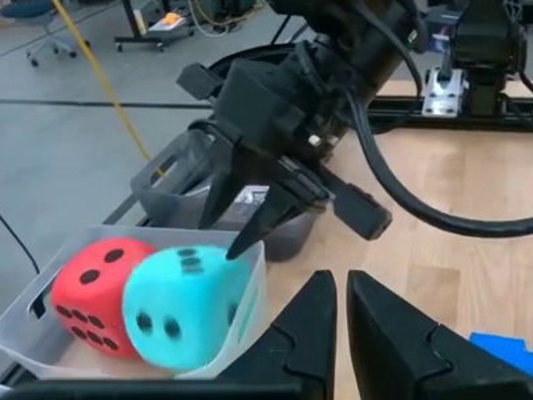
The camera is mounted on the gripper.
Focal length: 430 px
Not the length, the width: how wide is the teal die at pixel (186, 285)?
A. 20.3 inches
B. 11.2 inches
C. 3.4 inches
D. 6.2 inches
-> C
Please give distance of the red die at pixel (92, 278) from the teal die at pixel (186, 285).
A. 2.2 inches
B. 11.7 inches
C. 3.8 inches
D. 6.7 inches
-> C
